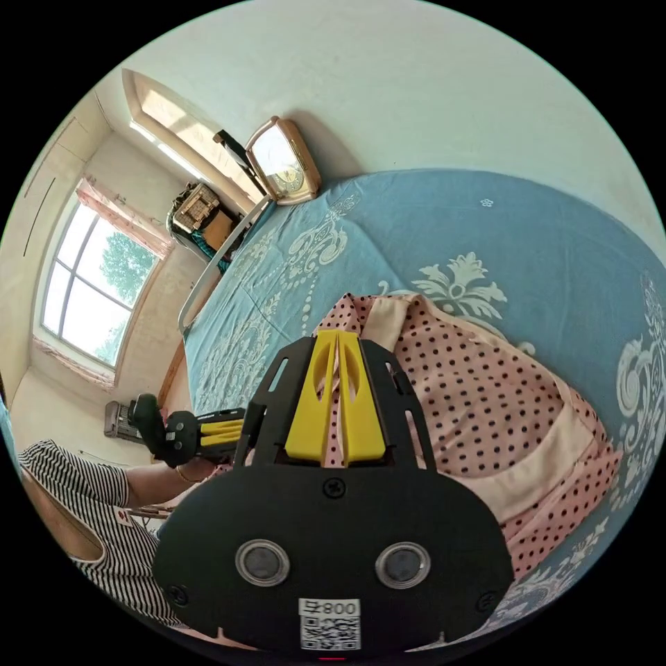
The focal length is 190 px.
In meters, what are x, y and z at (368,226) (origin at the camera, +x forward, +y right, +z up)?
(0.429, 0.082, 0.276)

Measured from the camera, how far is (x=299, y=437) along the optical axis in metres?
0.06

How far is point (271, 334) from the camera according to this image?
19.09 inches

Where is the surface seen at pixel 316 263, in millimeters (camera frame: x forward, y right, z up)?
(494, -49, 201)

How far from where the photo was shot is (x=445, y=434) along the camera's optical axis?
0.641 feet

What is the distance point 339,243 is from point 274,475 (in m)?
0.51

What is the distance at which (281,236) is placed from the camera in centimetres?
72.0

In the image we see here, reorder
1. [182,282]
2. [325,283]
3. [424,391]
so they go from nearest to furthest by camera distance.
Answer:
[424,391] → [325,283] → [182,282]

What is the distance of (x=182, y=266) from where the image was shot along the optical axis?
2.42 meters

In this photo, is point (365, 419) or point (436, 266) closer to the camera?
point (365, 419)

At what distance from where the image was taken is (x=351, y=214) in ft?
1.62

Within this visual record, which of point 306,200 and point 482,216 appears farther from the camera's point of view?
point 306,200

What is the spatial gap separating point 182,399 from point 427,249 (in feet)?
11.64

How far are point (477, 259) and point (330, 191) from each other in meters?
0.66

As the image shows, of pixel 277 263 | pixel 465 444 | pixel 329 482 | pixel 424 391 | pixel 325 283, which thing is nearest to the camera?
pixel 329 482

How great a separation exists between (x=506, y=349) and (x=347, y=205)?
57.9 centimetres

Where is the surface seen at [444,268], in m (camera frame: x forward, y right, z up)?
(0.282, 0.181, 0.117)

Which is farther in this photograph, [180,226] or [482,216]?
[180,226]

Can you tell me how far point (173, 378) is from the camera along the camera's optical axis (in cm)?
295.1

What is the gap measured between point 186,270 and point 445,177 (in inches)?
137.96

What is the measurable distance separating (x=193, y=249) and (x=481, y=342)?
301.5 centimetres

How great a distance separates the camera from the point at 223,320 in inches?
28.30

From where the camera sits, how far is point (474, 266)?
0.25 metres
